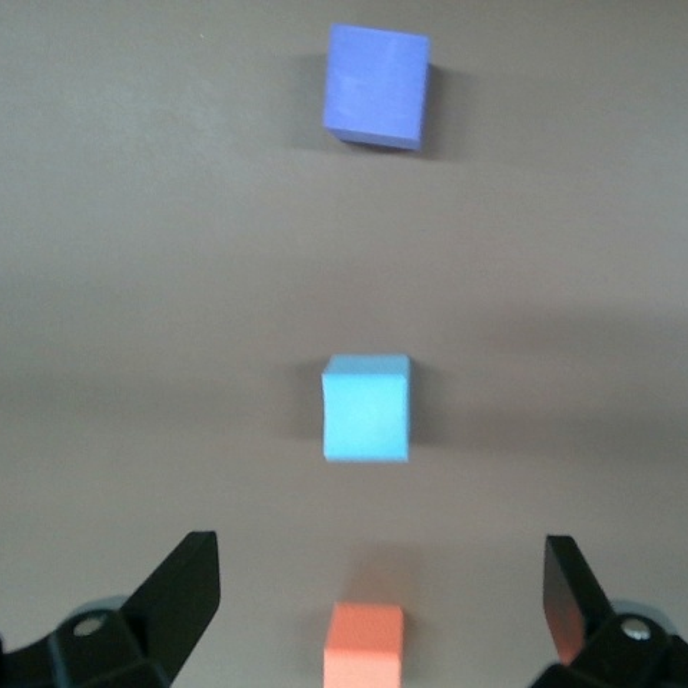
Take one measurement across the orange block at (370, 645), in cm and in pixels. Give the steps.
Real span: about 6.5 cm
Edge pixels: (324, 645), (403, 645)
Span in pixels = 403 - 324 = 79 px
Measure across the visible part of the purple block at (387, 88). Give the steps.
Real span: about 6.3 cm
Edge pixels: (325, 82), (427, 93)
Span in pixels = sqrt((427 - 325)^2 + (93 - 82)^2) = 103 px
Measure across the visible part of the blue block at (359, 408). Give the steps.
Real span: about 5.8 cm
Edge pixels: (323, 408), (409, 408)
Span in pixels = 409 - 323 = 86 px
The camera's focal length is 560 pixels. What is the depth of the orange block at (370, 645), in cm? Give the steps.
Distance = focal length * real span / span in pixels = 560 * 6.5 / 79 = 46.1 cm
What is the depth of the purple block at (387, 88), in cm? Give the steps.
Distance = focal length * real span / span in pixels = 560 * 6.3 / 103 = 34.3 cm
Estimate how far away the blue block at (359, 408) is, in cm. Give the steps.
Distance = focal length * real span / span in pixels = 560 * 5.8 / 86 = 37.8 cm
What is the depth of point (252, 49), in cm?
38.9
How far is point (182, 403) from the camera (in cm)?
45.0
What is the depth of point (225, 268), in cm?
42.5
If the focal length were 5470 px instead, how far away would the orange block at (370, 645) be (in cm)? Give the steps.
Distance = focal length * real span / span in pixels = 5470 * 6.5 / 79 = 450.1 cm
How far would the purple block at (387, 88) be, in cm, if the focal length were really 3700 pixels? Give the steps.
Distance = focal length * real span / span in pixels = 3700 * 6.3 / 103 = 226.3 cm
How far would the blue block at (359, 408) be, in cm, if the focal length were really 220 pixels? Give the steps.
Distance = focal length * real span / span in pixels = 220 * 5.8 / 86 = 14.8 cm
